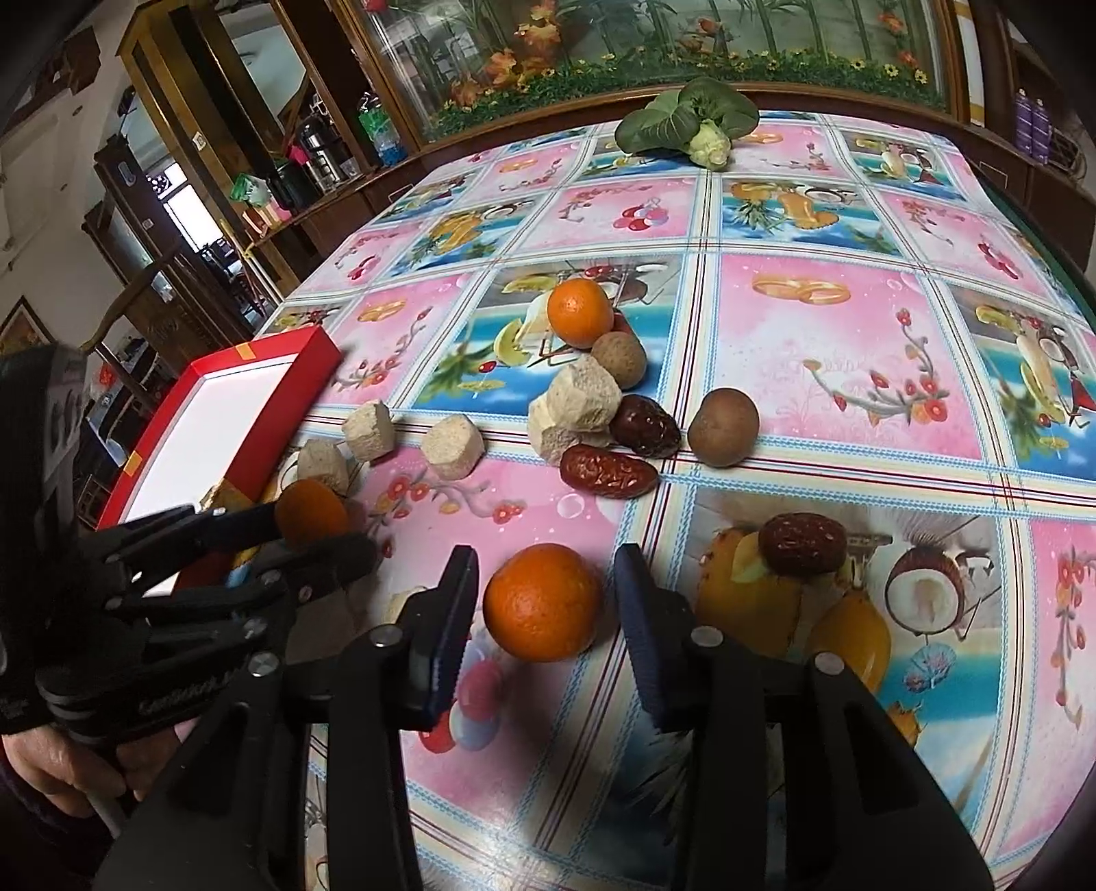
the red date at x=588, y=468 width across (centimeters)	1.5
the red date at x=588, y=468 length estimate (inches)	1.3
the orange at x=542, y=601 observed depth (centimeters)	9.6
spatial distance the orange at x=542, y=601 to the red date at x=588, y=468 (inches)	2.1
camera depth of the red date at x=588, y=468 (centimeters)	13.7
